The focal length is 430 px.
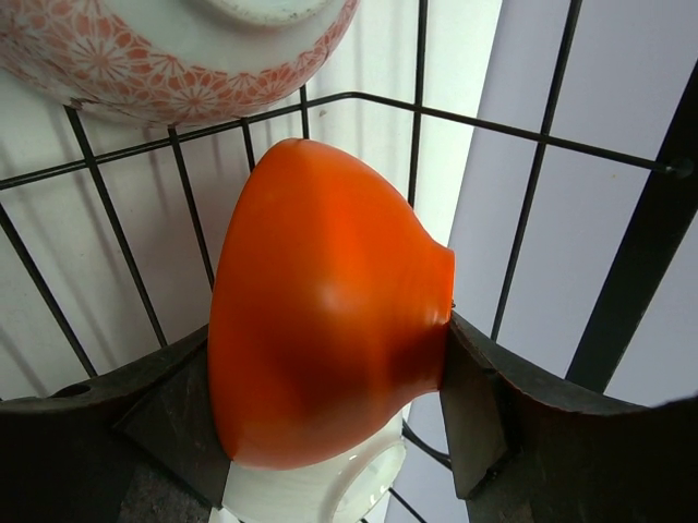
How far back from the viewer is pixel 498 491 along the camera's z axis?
0.255 ft

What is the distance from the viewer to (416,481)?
1.633ft

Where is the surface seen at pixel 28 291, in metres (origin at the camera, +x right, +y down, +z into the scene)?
(-0.114, 0.011, 0.147)

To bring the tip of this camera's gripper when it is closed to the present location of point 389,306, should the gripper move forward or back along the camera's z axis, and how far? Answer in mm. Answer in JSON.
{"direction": "back", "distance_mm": 44}

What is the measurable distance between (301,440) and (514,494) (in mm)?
50

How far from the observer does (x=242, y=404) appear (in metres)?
0.096

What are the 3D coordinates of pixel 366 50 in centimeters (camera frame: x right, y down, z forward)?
(0.5, -10.1, 20.6)

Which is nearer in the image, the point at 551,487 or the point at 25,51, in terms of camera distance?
the point at 551,487

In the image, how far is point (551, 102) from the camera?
5.28 inches

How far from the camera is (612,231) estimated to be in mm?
265

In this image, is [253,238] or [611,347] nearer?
[253,238]

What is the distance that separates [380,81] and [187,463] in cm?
19.5

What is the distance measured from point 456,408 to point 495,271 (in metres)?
0.240

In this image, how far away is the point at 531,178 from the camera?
15.0 cm

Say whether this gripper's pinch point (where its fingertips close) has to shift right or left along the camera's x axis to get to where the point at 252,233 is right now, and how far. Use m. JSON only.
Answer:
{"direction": "left", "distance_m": 0.018}

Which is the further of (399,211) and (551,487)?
(399,211)

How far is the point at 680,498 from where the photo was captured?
39 millimetres

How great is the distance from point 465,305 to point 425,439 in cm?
18.1

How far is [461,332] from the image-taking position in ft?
0.370

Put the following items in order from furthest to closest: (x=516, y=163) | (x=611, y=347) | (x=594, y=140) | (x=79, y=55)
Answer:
(x=516, y=163), (x=594, y=140), (x=611, y=347), (x=79, y=55)

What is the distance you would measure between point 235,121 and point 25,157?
70 millimetres

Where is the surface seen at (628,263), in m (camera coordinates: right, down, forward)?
(0.088, 0.001, 0.139)

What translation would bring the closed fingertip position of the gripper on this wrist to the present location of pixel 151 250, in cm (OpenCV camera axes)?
(-7.8, -2.2, 2.3)

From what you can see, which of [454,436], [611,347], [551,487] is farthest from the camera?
[611,347]

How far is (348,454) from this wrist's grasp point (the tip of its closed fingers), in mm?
86

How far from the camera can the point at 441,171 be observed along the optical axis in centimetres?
30.3

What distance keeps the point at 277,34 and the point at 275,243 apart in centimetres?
4.6
